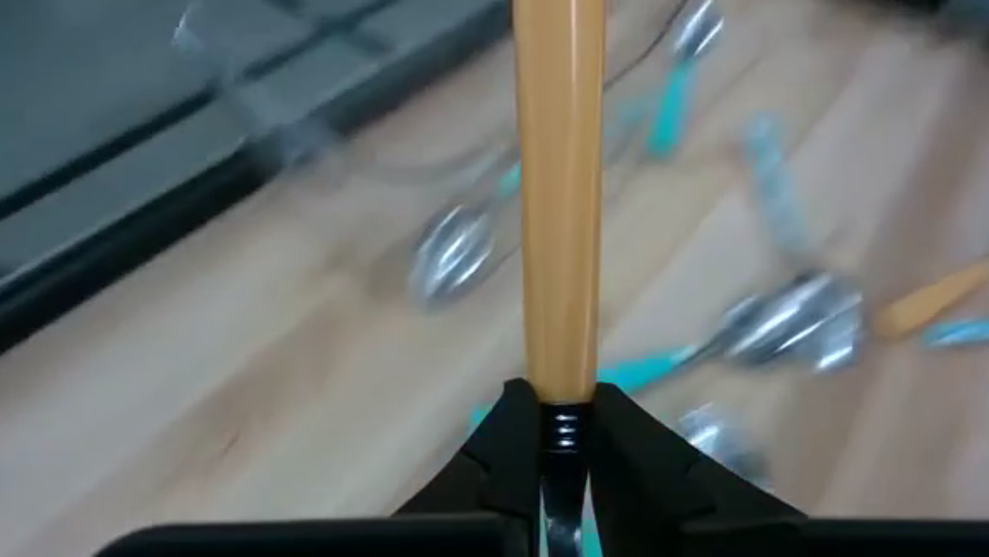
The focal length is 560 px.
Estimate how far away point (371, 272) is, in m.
0.316
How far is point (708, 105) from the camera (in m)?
0.426
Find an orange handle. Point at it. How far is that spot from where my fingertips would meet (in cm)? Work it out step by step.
Where the fingertips would meet: at (564, 409), depth ~ 11.0 cm
Orange handle: at (550, 168), depth ~ 9.4 cm
Ahead = object depth - fingertip depth = 9.4 - 11.0 = -1.6 cm
Right of the fingertips ~ -0.4 cm
Down from the fingertips ~ -4.4 cm
Distance = sqrt(ahead**2 + right**2 + down**2) = sqrt((-1.6)**2 + (-0.4)**2 + (-4.4)**2) = 4.7 cm
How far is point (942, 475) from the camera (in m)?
0.267
